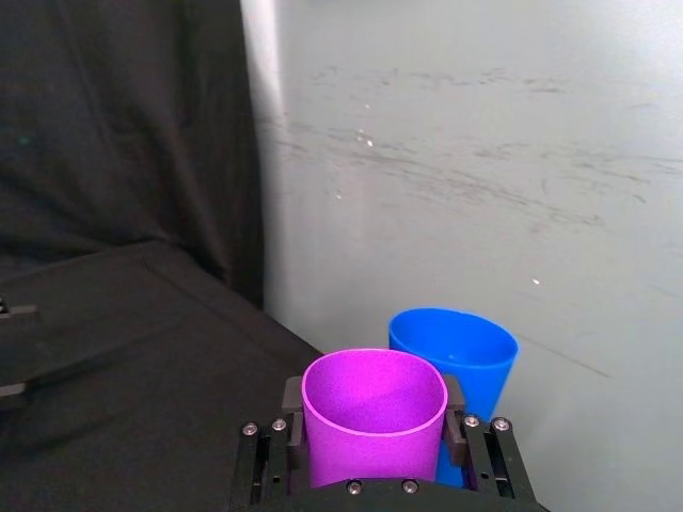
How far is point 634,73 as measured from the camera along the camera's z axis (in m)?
0.410

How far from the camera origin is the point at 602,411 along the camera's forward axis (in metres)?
0.532

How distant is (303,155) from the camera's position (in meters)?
0.880

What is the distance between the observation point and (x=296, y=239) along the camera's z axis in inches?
39.23

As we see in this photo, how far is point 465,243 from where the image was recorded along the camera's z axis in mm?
623

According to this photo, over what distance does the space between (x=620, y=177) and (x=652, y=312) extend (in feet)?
0.499

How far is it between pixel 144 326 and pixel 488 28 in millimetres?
570

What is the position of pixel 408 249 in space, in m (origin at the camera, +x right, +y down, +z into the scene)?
(0.114, -0.013, 0.717)

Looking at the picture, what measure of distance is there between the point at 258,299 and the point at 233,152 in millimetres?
399

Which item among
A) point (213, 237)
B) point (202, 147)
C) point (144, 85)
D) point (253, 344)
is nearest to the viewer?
point (253, 344)

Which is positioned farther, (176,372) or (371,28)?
(371,28)

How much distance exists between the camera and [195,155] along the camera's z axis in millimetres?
740

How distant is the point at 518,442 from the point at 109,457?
571 mm

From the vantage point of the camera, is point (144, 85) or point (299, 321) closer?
point (144, 85)

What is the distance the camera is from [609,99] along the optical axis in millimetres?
431

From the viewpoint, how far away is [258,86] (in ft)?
3.079

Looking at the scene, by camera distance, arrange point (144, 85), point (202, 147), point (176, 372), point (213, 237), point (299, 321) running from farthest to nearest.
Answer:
1. point (299, 321)
2. point (213, 237)
3. point (202, 147)
4. point (144, 85)
5. point (176, 372)

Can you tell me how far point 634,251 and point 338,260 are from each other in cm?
53.9

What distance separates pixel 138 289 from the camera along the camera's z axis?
2.080 ft

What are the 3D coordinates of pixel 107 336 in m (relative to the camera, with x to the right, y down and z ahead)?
(-0.291, 0.100, 0.521)

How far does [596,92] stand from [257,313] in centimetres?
47.4

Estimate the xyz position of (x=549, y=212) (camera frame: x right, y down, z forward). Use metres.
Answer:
(0.255, -0.054, 0.513)

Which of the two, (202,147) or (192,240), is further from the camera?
(192,240)
